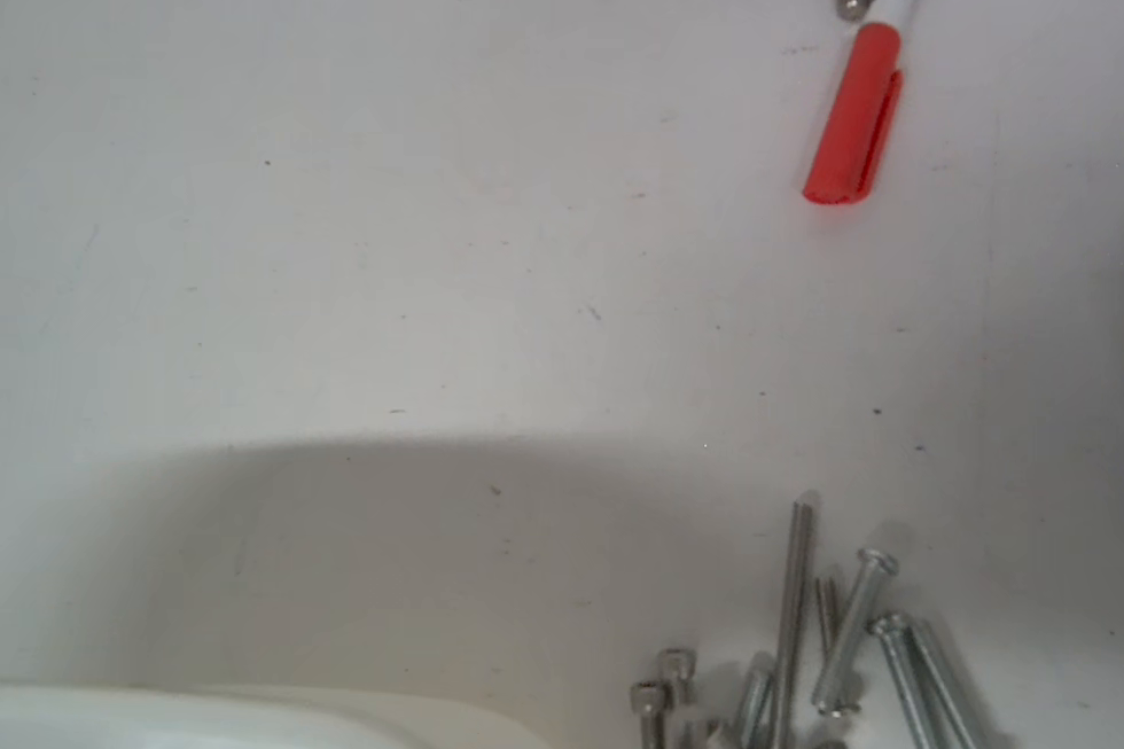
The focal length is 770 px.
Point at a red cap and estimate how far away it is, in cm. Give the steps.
Pixel: (856, 133)
Endpoints: (832, 203), (893, 26)
Size in the image = √((893 - 832)² + (203 - 26)²) = 187 px
True size ≈ 4.3 cm
Depth = focal length · true size / size in the image = 770 · 4.3 / 187 = 17.7 cm
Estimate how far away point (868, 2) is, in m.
0.195
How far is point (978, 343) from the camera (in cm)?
17.7
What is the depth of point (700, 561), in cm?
18.0
